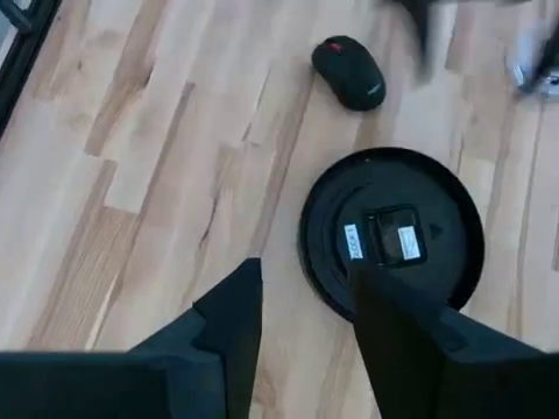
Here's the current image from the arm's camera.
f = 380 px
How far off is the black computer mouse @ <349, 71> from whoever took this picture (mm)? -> 450 mm.
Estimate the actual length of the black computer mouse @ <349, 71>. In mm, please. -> 102 mm.
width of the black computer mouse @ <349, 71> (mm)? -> 63 mm.
